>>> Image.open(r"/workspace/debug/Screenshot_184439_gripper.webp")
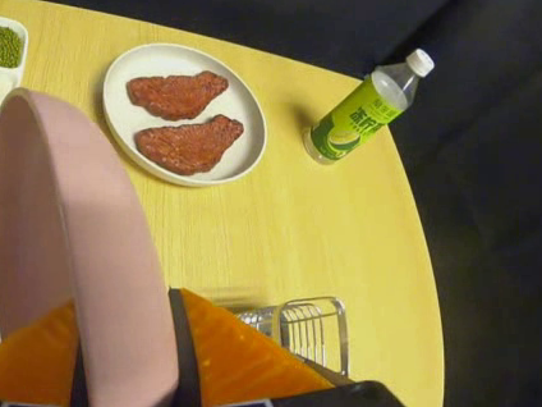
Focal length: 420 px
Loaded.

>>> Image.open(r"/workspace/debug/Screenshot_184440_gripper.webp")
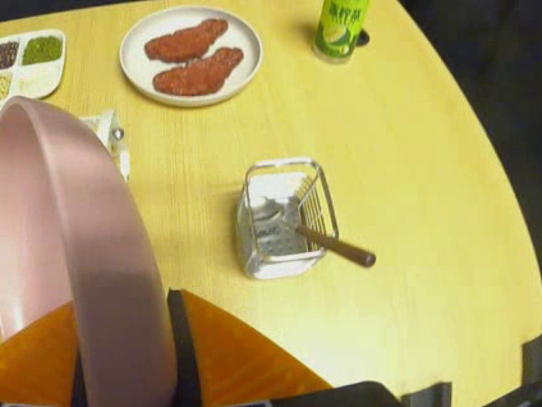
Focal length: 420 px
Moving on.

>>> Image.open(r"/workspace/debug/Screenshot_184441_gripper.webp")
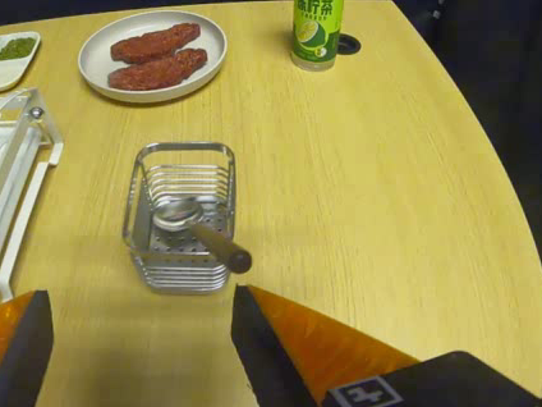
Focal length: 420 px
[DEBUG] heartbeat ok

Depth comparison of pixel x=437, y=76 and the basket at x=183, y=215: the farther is pixel x=437, y=76.
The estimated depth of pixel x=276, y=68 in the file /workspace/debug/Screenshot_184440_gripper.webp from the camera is 56 cm.
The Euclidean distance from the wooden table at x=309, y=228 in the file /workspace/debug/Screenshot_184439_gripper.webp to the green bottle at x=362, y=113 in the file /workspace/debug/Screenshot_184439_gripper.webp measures 17 cm.
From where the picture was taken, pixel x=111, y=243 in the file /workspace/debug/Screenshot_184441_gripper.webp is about 36 cm away.
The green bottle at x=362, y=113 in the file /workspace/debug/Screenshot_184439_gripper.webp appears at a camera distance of 49 cm.
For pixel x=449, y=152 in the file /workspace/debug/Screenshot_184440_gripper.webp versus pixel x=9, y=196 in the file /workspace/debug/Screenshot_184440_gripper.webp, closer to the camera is pixel x=9, y=196 in the file /workspace/debug/Screenshot_184440_gripper.webp.
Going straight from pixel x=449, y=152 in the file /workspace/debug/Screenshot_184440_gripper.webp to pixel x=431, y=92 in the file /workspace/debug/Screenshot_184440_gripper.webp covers 11 cm.
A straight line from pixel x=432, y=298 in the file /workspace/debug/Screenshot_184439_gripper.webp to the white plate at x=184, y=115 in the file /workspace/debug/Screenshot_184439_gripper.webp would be 47 cm long.
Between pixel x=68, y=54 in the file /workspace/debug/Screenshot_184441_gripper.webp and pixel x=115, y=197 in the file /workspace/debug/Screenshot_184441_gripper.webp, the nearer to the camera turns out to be pixel x=115, y=197 in the file /workspace/debug/Screenshot_184441_gripper.webp.
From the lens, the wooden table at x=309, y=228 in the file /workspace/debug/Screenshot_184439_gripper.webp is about 51 cm away.
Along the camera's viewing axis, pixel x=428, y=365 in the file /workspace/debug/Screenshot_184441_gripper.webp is 9 cm out.
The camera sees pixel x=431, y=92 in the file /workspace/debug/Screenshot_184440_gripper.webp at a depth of 58 cm.
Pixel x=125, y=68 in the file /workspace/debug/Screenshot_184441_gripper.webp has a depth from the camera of 48 cm.
